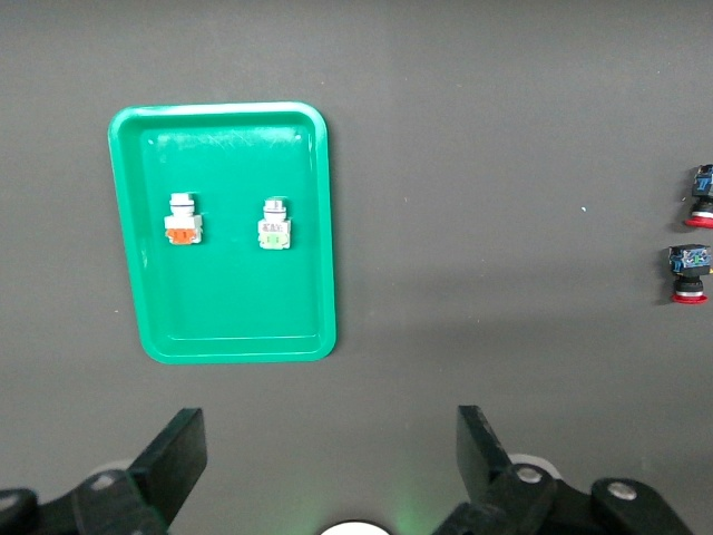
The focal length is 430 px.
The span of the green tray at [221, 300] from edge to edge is 26.3 cm.
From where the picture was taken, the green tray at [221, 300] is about 59.2 cm away.
